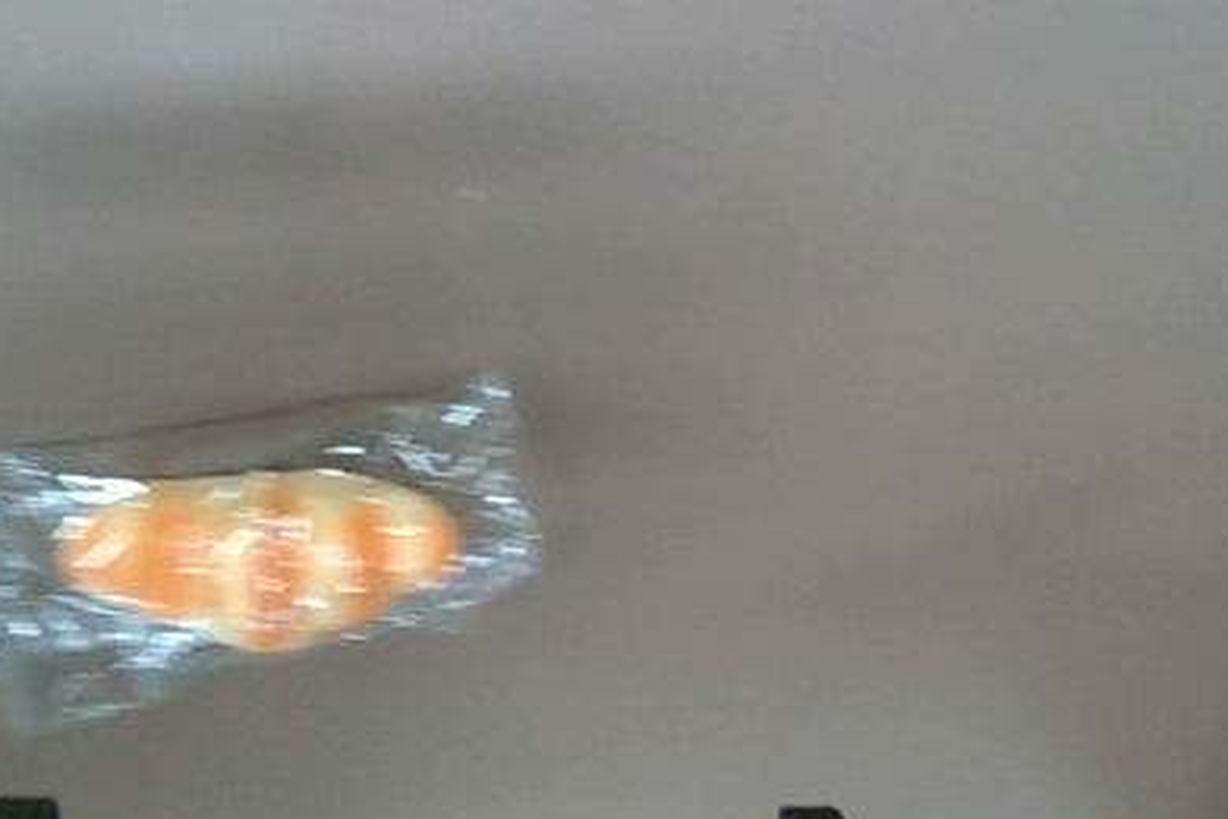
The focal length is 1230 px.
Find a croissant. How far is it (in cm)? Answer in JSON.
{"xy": [262, 559], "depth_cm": 42.3}
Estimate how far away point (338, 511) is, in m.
0.43
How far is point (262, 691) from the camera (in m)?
0.47
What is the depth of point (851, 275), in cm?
46.2
